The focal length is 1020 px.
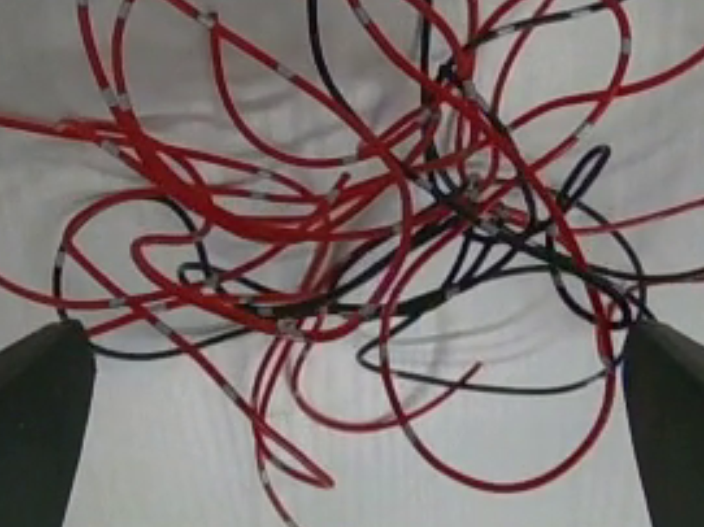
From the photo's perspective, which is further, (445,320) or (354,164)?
(445,320)

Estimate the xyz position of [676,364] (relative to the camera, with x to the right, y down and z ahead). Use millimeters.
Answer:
(40, 12, 126)

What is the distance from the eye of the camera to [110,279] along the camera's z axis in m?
0.189

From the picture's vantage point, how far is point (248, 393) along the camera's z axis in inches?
8.36

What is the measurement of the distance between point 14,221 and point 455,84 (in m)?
0.082

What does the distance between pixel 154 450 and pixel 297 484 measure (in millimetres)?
35

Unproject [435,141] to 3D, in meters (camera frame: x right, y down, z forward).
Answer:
(0.016, -0.023, 0.190)

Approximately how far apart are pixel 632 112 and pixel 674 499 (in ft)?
0.313

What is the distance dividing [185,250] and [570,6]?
0.275 feet

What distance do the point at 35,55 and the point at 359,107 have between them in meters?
0.057

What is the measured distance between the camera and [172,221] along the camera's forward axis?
0.610ft

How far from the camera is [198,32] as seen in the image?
16.9 centimetres

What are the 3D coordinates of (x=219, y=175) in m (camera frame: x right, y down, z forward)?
(-0.024, -0.016, 0.184)

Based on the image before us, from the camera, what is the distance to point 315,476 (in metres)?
0.231

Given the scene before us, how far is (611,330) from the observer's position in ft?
0.753

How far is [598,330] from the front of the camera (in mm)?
229

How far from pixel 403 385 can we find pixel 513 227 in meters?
0.044

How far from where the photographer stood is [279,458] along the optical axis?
0.225 meters

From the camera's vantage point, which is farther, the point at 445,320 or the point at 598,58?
the point at 445,320

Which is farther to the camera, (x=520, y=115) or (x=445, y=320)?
(x=445, y=320)

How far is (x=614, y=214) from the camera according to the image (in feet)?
0.698
